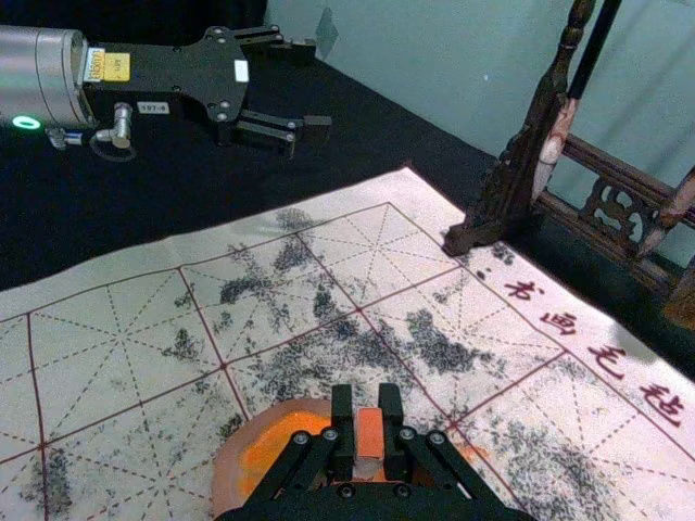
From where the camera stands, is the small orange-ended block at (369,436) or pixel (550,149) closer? small orange-ended block at (369,436)
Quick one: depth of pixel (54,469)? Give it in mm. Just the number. 213
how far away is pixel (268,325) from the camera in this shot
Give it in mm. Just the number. 287
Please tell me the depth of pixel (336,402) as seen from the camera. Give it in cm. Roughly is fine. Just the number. 16
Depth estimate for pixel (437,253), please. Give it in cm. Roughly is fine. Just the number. 35
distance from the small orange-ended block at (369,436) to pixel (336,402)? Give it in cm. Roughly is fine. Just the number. 2
